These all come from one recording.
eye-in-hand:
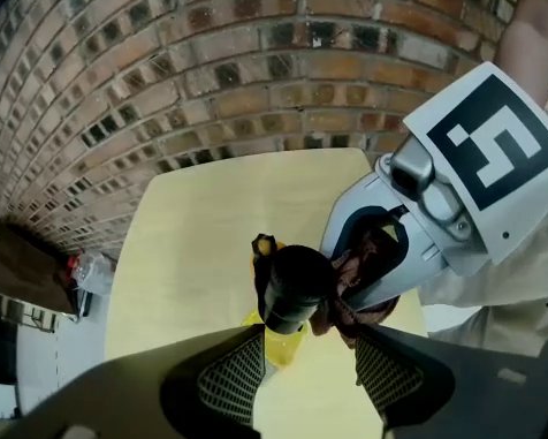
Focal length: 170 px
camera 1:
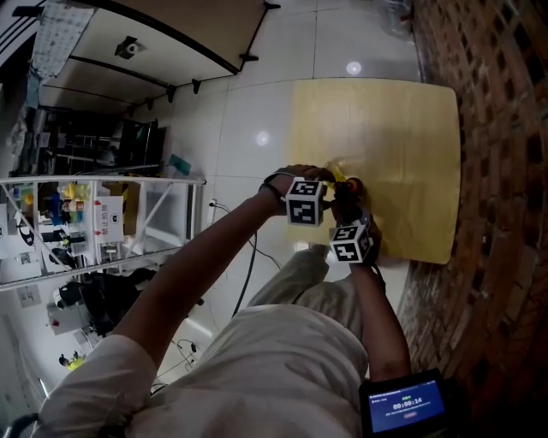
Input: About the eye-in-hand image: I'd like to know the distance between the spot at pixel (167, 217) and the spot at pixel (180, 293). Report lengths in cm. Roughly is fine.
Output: 19
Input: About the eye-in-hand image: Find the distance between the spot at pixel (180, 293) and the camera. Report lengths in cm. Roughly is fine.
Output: 28
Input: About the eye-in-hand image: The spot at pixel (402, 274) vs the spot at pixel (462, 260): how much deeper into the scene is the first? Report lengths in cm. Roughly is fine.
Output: 3
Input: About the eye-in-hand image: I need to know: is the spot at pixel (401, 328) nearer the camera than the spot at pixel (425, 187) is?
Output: No
